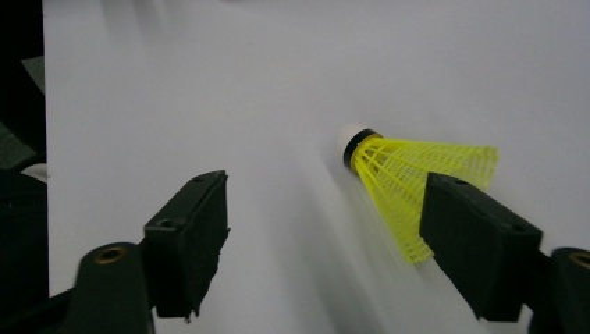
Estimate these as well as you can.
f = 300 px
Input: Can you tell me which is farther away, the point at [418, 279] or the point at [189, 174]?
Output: the point at [189, 174]
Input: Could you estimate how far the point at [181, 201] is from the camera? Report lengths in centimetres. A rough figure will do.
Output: roughly 8 cm
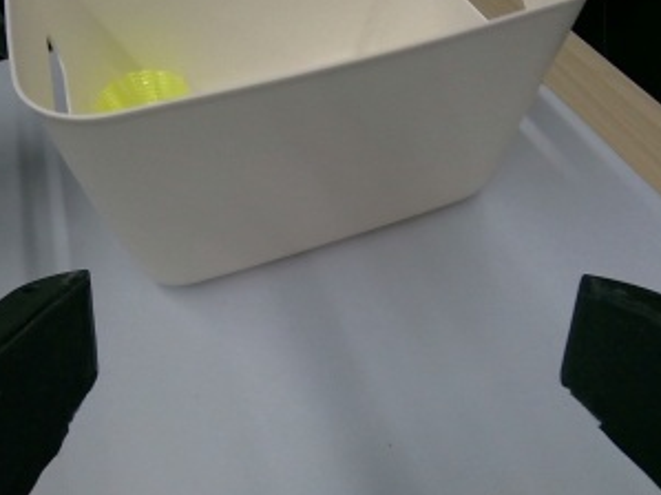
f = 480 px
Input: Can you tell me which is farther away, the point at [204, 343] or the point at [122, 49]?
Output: the point at [122, 49]
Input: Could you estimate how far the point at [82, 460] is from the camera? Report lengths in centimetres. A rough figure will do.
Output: roughly 23 cm
